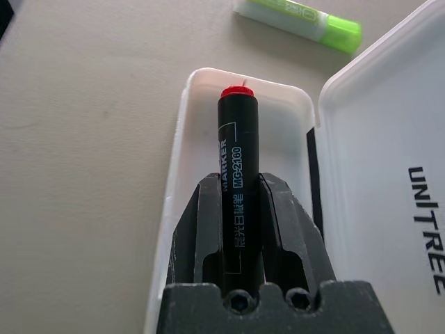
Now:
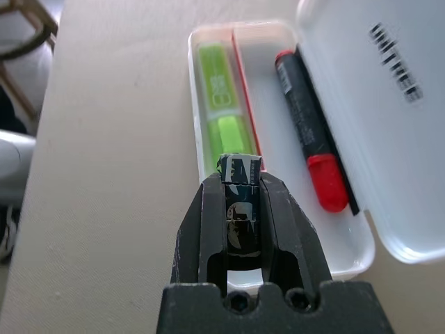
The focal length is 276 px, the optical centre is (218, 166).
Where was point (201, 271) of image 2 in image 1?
on the gripper
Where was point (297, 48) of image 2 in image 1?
[313, 130]
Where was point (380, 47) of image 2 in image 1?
[417, 198]
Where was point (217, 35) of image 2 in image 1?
[223, 78]
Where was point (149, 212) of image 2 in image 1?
[76, 311]
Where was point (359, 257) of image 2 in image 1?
out of view
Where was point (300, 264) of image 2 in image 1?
on the gripper
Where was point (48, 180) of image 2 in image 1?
out of view
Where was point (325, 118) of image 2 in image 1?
[322, 235]
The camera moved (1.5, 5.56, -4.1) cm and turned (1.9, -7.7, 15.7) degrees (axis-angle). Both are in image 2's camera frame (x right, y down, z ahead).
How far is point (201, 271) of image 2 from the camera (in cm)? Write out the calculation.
In image 1: it moves with the camera, so can't triangulate
Depth by eye ≈ 7.5 cm
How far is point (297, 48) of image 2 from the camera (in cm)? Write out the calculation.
In image 1: (313, 130)
Lens distortion: small
Without the rotation = (313, 130) rotated by (-1.9, 7.7, -15.7) degrees = (343, 107)
Disparity in y = 107 - 48 = 59 px
Pixels from centre = 107 - 166 = -59 px
Depth = (focal length × move down - pixels from centre × move ahead) / disparity = (276 × 5.56 - (-59) × (-4.1)) / 59 = (1534.56 - 241.9) / 59 = 1292.66 / 59 = 21.9 cm
